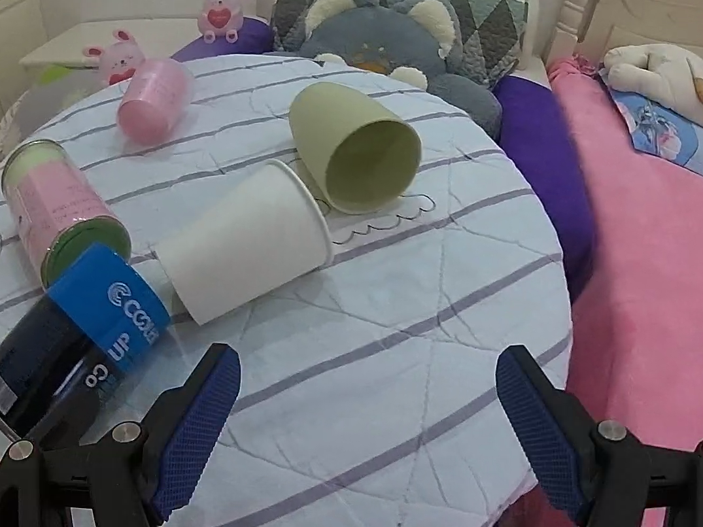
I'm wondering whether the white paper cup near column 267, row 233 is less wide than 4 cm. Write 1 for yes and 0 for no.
0
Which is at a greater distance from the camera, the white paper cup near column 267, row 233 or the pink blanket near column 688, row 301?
The pink blanket
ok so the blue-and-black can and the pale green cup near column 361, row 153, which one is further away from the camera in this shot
The pale green cup
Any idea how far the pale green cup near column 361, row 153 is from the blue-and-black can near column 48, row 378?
25.8 cm
